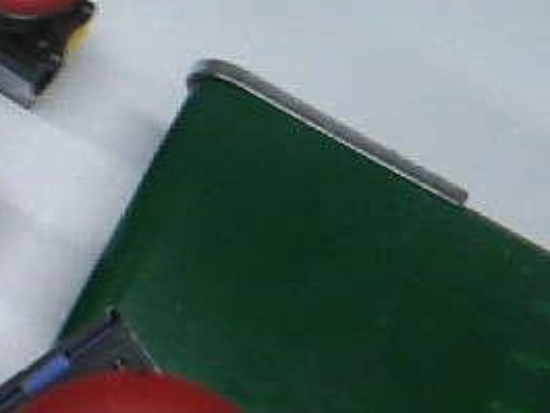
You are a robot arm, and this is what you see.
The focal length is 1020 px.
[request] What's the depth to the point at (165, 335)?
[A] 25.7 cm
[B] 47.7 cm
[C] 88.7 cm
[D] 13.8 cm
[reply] A
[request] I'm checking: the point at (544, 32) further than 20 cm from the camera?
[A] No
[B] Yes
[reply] B
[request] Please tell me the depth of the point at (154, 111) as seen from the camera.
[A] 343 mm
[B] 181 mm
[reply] A
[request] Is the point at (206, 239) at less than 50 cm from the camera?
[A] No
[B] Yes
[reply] B
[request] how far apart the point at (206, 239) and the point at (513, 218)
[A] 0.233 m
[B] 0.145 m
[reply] B
